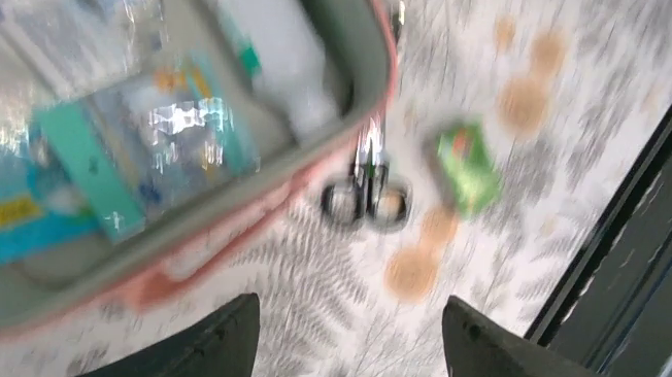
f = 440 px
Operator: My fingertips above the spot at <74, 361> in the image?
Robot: yes
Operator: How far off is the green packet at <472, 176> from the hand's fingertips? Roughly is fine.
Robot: 7 inches
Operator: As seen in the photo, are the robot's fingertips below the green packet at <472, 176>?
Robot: yes
